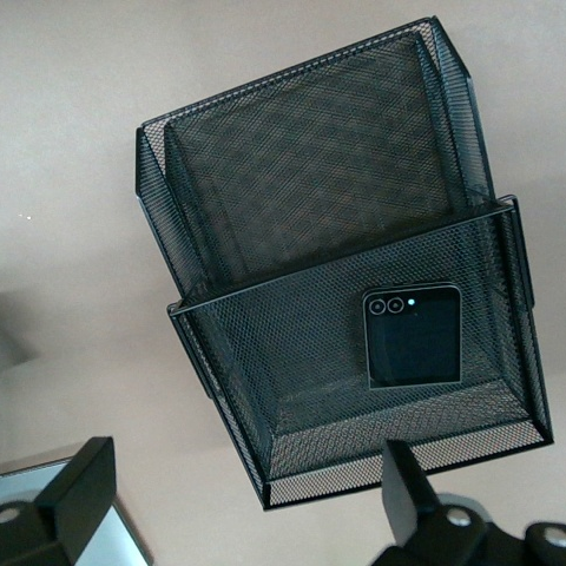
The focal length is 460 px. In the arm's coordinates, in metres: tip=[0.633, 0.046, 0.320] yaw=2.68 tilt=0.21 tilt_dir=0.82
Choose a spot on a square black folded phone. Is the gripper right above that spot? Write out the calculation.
Square black folded phone: pixel (413, 335)
Spot straight below the gripper: (288, 245)
Gap right in the image ≈ 0.099 m
Gap up in the image ≈ -0.035 m
Image right, in the arm's axes = (cos(yaw), sin(yaw)) = (cos(2.68), sin(2.68)) = (-0.895, 0.445)
Image up, in the arm's axes = (-sin(yaw), cos(yaw)) = (-0.445, -0.895)
Move = gap right × image right + gap up × image up = 0.099 × (-0.895, 0.445) + (-0.035) × (-0.445, -0.895) = (-0.073, 0.075) m
Target = tip + move = (0.633, 0.046) + (-0.073, 0.075) = (0.560, 0.121) m
Length of the move = √((-0.073)² + 0.075²) = 0.105 m
Lined up (within 0.02 m)? 0.105 ≥ 0.02, so no
